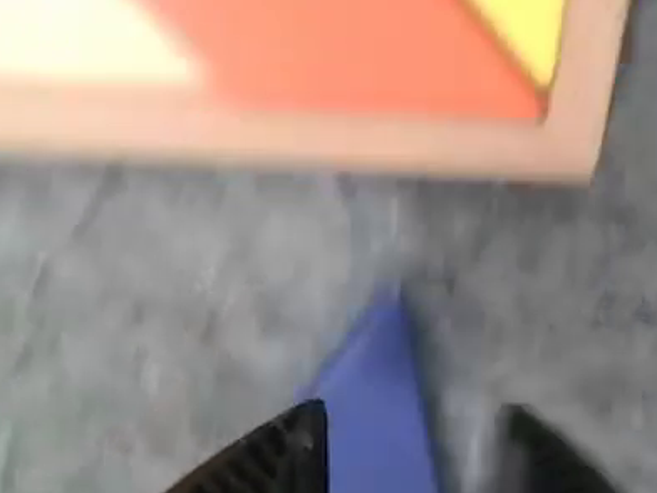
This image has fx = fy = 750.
spatial distance the blue triangle near 384,398 to the wooden tray near 255,140 - 5 centimetres
the wooden tray near 255,140 observed depth - 12 centimetres
measured distance the spot at pixel 2,123 to the spot at pixel 366,346 - 7 centimetres
depth at the blue triangle near 384,398 - 14 centimetres
the spot at pixel 218,202 distance to camera - 14 centimetres
the spot at pixel 366,346 depth from viewpoint - 14 centimetres
less depth (the spot at pixel 76,468 vs the spot at pixel 2,123) - the spot at pixel 2,123
